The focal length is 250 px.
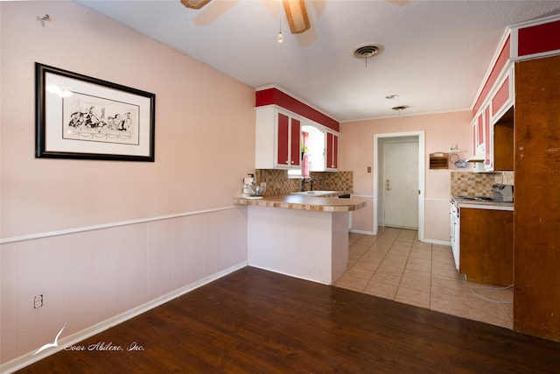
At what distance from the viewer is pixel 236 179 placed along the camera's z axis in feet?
10.5

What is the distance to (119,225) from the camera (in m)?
2.03

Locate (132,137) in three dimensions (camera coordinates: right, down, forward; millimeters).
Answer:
(-1234, -410, 2098)

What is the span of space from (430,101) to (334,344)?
383 cm

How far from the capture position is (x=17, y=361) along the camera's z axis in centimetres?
155

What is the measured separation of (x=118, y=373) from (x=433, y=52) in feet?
11.7

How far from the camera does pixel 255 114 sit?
347 centimetres

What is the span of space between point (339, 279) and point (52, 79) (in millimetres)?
3091

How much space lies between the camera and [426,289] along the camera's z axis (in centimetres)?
267

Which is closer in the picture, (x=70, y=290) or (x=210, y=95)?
(x=70, y=290)

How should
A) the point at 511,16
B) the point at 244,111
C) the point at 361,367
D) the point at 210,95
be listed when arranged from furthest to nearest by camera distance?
the point at 244,111
the point at 210,95
the point at 511,16
the point at 361,367

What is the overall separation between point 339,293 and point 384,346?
802 mm

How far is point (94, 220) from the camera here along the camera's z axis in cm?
188

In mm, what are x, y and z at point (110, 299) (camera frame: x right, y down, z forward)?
(-1343, 896, 1989)

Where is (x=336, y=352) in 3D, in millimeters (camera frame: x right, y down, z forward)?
(384, 1126, 1707)

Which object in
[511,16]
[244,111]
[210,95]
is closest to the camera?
[511,16]

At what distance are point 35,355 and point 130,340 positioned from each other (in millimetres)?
535

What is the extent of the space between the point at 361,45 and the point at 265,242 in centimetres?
240

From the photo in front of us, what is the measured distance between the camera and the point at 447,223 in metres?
4.48

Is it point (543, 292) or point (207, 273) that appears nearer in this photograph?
point (543, 292)

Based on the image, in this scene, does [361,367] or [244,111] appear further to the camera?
[244,111]

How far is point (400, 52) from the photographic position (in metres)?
2.42

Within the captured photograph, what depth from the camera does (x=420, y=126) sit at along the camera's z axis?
4.72 metres
